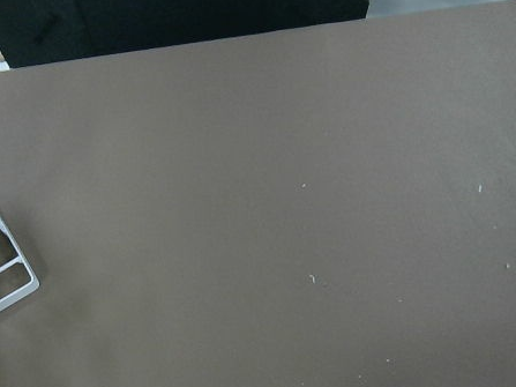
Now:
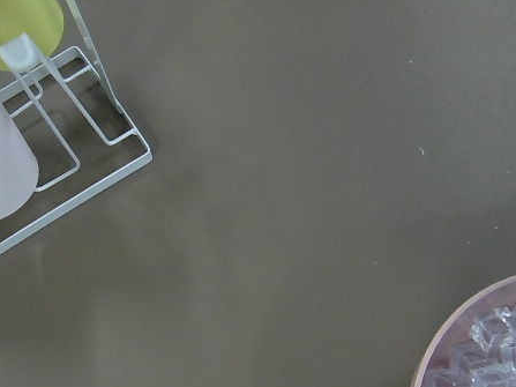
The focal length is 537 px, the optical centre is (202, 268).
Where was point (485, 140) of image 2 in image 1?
[377, 265]
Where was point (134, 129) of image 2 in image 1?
[19, 258]
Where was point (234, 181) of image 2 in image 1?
[121, 310]
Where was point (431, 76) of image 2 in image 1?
[324, 199]
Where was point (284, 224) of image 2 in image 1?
[170, 356]
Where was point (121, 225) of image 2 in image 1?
[2, 358]
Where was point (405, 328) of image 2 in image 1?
out of view
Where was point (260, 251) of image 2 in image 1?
[143, 386]
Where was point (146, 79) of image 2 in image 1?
[39, 201]
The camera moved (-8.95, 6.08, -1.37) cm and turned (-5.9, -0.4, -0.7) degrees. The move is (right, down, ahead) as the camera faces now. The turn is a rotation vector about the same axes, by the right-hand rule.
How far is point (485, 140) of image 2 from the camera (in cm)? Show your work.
Match in image 1: (377, 265)
Lens distortion: small
With the camera's turn undone = (377, 265) rotated by (5.9, 0.4, 0.7) degrees = (383, 212)
Parallax in x = 383 - 485 = -102 px
Pixels from centre = 383 - 202 = 181 px
Depth = (focal length * move right - pixels from centre * move ahead) / parallax = (537 * (-8.95) - 181 * (-1.37)) / (-102) = (-4806.15 - (-247.97)) / (-102) = -4558.18 / (-102) = 44.7 cm
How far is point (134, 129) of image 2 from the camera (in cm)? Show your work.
Match in image 1: (19, 258)
Lens distortion: small
With the camera's turn undone = (19, 258) rotated by (5.9, 0.4, 0.7) degrees = (22, 200)
Parallax in x = 22 - 134 = -112 px
Pixels from centre = 22 - 202 = -180 px
Depth = (focal length * move right - pixels from centre * move ahead) / parallax = (537 * (-8.95) - (-180) * (-1.37)) / (-112) = (-4806.15 - 246.6) / (-112) = -5052.75 / (-112) = 45.1 cm
